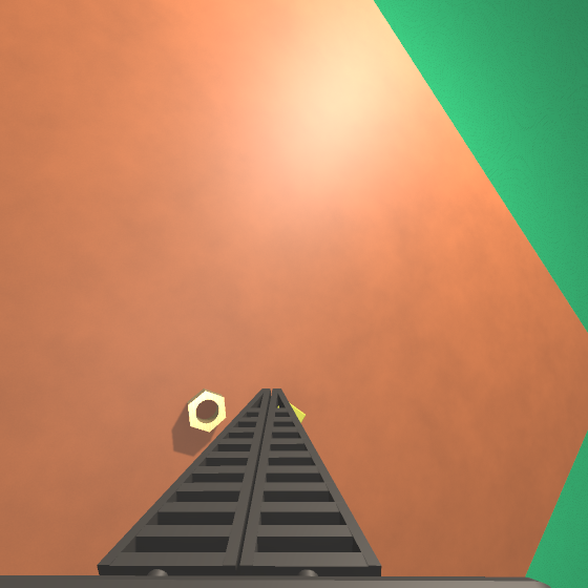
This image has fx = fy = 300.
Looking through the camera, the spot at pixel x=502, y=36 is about 167.1 centimetres away.
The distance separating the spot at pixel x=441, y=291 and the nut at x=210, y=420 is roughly 27.8 centimetres.
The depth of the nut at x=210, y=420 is 22.5 centimetres.
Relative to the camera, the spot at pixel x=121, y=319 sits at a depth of 22.1 centimetres.
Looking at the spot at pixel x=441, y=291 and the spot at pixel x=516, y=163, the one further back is the spot at pixel x=516, y=163.
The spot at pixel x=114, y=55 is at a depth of 24.8 centimetres.
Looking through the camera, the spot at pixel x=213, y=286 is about 24.9 centimetres away.
